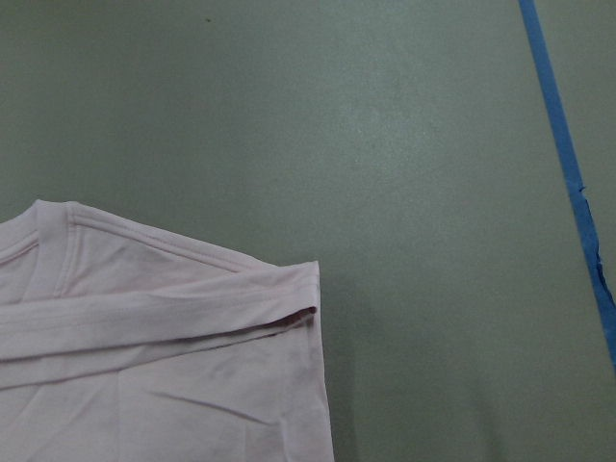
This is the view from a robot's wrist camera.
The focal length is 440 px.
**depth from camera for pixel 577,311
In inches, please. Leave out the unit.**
9.5

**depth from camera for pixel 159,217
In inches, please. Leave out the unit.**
10.5

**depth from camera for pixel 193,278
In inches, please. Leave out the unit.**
10.0

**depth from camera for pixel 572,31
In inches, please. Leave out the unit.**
11.5

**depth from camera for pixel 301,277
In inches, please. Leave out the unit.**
9.9

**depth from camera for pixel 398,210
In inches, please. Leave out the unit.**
10.3

